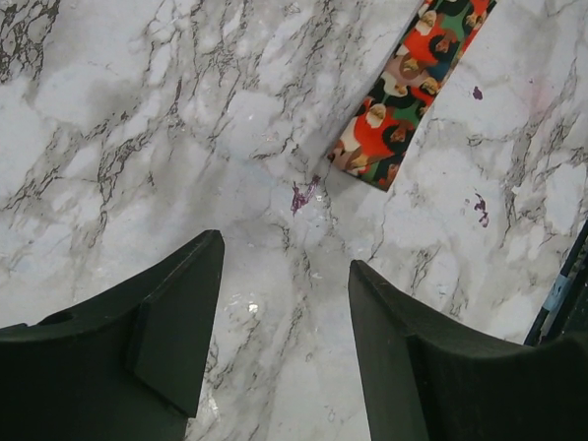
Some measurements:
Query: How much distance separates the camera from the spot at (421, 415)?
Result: roughly 6.9 centimeters
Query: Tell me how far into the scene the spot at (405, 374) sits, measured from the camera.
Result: roughly 7.8 centimeters
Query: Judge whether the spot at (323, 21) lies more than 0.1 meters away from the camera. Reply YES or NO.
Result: YES
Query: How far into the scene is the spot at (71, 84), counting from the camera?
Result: roughly 20.0 centimeters
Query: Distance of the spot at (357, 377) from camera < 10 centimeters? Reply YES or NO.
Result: NO
